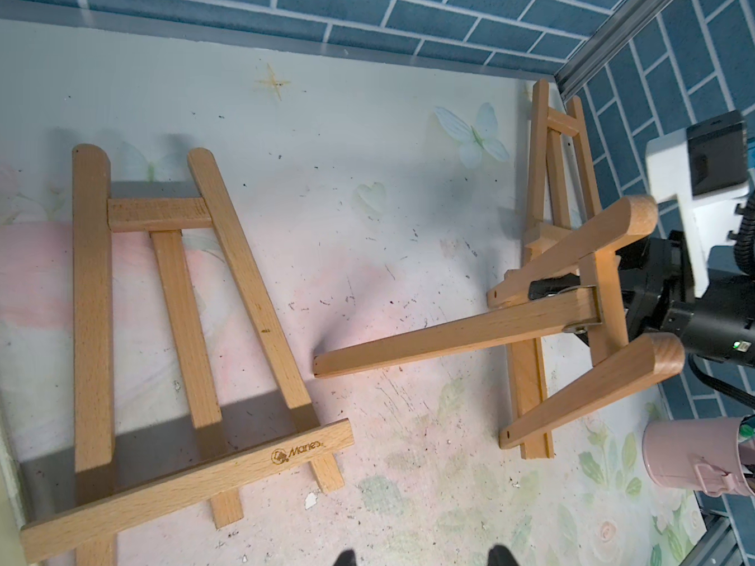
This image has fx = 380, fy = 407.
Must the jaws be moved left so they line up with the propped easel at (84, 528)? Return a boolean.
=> true
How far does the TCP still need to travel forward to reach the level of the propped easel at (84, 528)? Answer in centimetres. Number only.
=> 8.9
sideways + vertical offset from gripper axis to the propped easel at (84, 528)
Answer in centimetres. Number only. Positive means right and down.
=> [-20.1, 10.5]
